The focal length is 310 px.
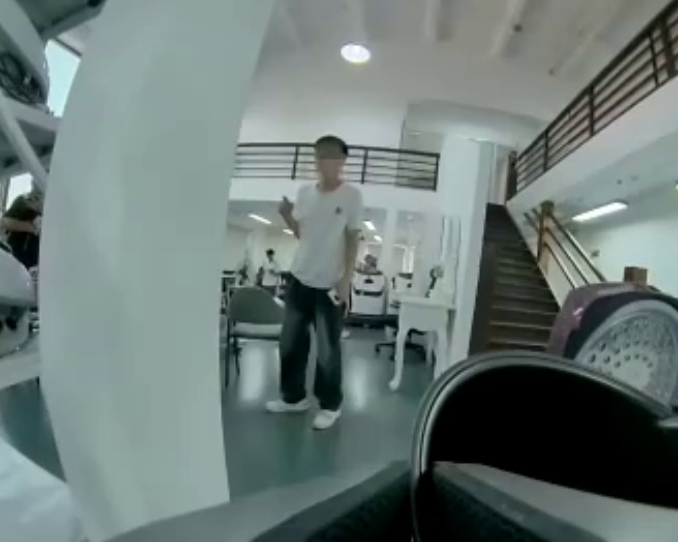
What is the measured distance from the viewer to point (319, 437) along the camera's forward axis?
1.735 meters

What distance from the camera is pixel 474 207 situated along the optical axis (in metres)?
2.182

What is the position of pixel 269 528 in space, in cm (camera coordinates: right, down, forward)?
(-1.9, 5.8, 5.9)

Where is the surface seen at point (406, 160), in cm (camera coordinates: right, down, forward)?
(120.5, -212.4, 573.0)

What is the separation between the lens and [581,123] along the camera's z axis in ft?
9.929

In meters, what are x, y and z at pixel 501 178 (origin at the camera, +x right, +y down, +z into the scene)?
(3.072, -1.895, 5.482)

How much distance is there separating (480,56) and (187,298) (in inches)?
261.42

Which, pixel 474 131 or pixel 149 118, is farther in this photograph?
pixel 474 131

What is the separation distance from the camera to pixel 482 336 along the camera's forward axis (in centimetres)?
214.0

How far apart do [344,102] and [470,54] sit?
99.61 inches

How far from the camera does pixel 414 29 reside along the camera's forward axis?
5.016m

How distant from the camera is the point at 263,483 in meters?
1.307

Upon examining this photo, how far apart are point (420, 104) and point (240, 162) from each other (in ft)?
11.896

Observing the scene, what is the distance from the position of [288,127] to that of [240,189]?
4.926 feet

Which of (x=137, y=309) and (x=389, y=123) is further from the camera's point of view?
(x=389, y=123)

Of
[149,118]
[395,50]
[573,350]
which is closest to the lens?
[573,350]

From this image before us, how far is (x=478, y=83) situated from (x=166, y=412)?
6.592 metres

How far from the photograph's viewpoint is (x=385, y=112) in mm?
5694

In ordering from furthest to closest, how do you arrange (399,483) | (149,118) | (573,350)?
(149,118) > (573,350) > (399,483)

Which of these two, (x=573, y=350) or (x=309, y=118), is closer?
(x=573, y=350)

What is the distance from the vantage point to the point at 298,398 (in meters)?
2.112

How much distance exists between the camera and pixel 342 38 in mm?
5322

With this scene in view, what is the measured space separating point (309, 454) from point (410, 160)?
17.729 feet
